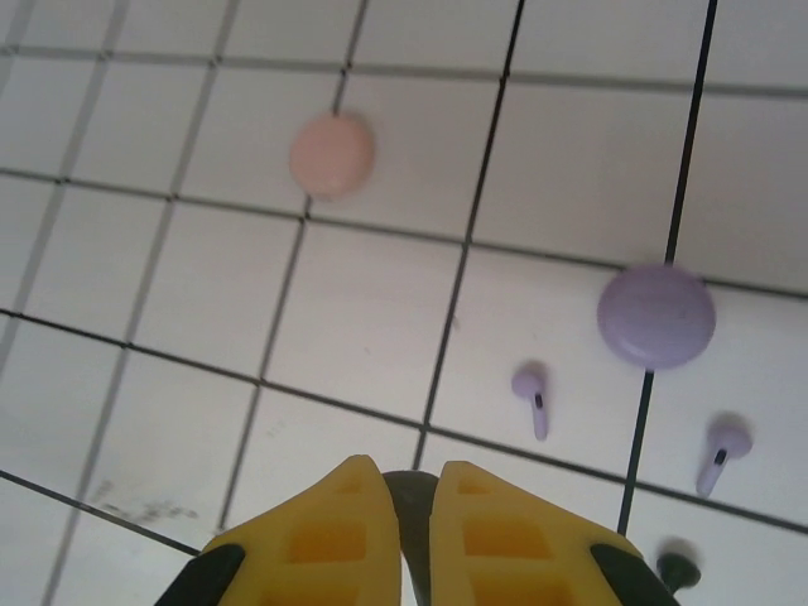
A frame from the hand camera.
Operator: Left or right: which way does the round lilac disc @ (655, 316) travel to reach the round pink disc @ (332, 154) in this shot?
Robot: left
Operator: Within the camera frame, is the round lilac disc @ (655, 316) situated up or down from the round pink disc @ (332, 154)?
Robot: down
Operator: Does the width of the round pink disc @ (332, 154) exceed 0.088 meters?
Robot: No.
